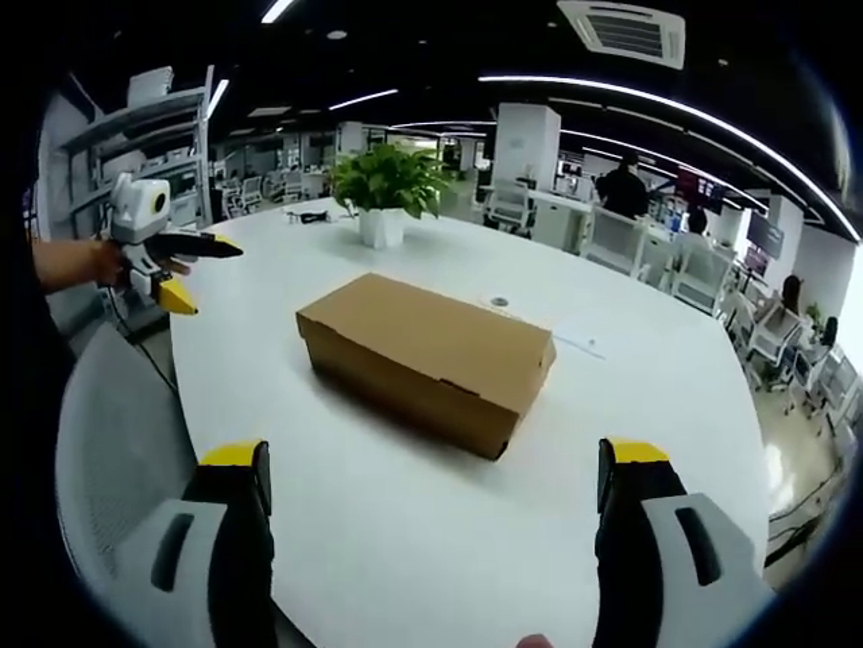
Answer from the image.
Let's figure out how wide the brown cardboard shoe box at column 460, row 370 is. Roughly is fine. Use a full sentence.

The breadth of the brown cardboard shoe box at column 460, row 370 is about 17 cm.

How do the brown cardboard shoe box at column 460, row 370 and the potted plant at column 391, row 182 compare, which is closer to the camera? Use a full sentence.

Comparing how far the brown cardboard shoe box at column 460, row 370 and the potted plant at column 391, row 182 are from the camera, the nearer is the brown cardboard shoe box.

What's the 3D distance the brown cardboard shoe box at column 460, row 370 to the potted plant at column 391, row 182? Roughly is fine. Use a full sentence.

The potted plant at column 391, row 182 lies at a distance from the brown cardboard shoe box at column 460, row 370 of about 65 cm.

